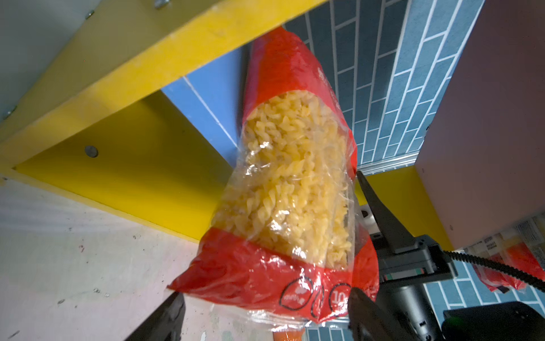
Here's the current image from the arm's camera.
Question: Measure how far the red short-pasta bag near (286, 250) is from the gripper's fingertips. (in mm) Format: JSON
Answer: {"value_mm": 25}

